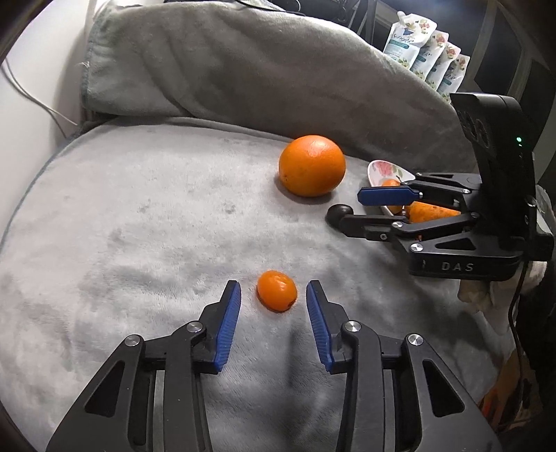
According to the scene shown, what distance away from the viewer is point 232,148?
24.9 centimetres

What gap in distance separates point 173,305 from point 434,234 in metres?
0.174

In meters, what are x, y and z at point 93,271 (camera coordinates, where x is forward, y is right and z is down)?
(0.111, -0.130, 0.029)

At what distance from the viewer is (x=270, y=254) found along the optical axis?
16.8 centimetres

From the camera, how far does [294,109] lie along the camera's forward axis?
26.9 centimetres

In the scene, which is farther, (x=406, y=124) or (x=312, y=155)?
(x=406, y=124)

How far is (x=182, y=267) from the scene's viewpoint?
0.139 m

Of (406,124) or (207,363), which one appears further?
(406,124)

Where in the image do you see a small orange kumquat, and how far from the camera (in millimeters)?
(277, 289), 131 millimeters

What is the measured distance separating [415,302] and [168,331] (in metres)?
0.213

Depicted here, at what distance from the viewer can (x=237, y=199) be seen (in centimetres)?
19.7

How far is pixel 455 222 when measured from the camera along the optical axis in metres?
0.101

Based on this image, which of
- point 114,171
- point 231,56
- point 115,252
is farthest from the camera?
point 231,56

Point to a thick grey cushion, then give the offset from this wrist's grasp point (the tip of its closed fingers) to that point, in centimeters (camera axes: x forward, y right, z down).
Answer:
(243,70), offset (8.6, -3.9, -24.3)

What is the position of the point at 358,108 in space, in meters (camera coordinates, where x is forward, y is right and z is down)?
(0.267, 0.128, -0.186)

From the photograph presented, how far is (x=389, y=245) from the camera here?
214 mm

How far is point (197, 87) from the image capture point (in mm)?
233

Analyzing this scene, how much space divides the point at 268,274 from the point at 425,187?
15.6 centimetres

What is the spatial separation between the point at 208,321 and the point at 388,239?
12.5cm
